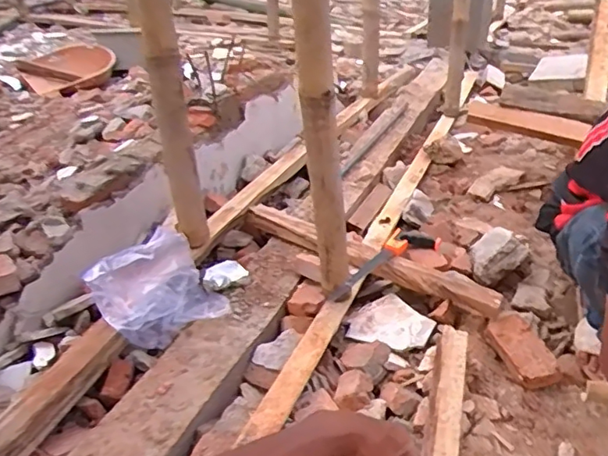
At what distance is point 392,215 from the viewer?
63.47 inches

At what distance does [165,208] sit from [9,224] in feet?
1.315

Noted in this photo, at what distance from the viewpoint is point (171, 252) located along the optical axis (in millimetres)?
1363

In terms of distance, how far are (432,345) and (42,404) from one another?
779 millimetres

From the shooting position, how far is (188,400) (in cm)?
108.3

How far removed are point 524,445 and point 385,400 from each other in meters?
0.266

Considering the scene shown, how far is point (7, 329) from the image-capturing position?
1280mm

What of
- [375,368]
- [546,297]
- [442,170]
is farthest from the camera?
[442,170]

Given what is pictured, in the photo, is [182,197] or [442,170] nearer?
[182,197]

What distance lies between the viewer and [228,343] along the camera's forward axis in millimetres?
1214

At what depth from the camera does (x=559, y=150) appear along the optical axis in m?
1.980

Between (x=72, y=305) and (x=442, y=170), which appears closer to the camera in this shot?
(x=72, y=305)

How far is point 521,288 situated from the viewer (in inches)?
52.80

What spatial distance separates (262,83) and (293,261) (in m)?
0.807

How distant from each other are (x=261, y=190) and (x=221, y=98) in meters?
0.330

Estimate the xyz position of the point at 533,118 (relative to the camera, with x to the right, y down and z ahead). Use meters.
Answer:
(0.680, -0.325, 1.606)

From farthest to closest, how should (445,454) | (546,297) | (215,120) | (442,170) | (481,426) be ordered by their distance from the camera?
(442,170) → (215,120) → (546,297) → (481,426) → (445,454)

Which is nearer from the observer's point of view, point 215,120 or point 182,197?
point 182,197

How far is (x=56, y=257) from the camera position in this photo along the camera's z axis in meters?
1.359

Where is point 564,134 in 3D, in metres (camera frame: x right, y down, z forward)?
(0.774, -0.277, 1.604)

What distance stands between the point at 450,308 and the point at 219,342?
0.526m

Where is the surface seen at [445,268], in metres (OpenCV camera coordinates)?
(0.366, 0.104, 1.414)

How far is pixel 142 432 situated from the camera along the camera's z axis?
1.036m
